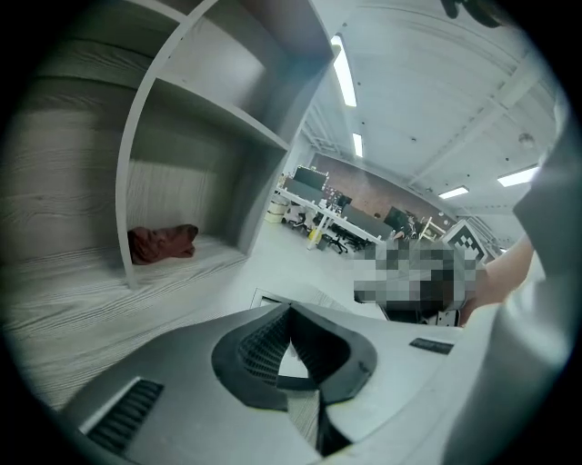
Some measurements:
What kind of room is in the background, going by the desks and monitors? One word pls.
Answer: Office
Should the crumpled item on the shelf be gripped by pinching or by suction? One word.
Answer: Pinching
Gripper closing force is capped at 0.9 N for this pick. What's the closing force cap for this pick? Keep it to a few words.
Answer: 0.9 N
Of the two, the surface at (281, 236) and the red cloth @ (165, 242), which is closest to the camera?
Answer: red cloth @ (165, 242)
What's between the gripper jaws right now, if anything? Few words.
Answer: Nothing, it's empty
